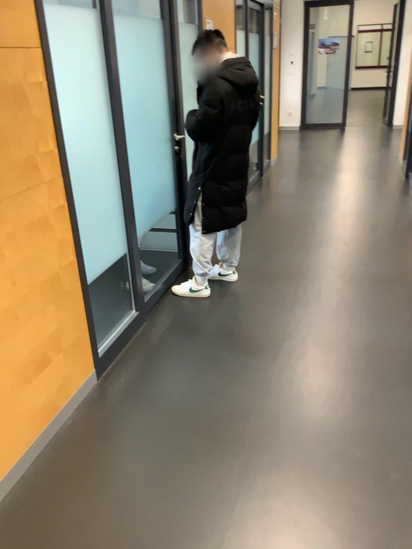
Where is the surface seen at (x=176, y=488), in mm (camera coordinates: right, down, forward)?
(-111, 817, 1872)

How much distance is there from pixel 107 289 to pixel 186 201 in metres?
0.85

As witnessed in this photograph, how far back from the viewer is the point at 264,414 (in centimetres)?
225

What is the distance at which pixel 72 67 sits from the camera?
7.22 ft

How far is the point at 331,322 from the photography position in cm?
299

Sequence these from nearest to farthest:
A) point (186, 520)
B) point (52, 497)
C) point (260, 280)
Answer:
point (186, 520), point (52, 497), point (260, 280)

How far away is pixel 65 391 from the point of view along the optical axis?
230cm

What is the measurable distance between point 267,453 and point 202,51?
7.94 ft

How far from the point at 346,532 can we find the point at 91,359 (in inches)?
56.2

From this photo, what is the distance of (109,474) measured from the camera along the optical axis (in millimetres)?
1951

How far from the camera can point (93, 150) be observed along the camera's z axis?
2475mm

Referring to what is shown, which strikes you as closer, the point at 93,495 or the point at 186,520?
the point at 186,520

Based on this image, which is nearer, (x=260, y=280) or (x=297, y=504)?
(x=297, y=504)

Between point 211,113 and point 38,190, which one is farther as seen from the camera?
point 211,113

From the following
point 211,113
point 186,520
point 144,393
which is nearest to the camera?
point 186,520

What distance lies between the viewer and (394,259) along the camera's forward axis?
383cm

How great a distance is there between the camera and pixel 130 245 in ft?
9.24

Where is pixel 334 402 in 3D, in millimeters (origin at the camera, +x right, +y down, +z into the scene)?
(601, 602, 2302)

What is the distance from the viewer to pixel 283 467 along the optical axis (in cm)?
195

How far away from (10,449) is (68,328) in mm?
577

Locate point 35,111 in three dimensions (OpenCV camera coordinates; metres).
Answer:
(-0.67, -0.64, 1.92)

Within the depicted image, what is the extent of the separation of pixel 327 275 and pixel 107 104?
197cm

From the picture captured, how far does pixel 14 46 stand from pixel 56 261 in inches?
33.6
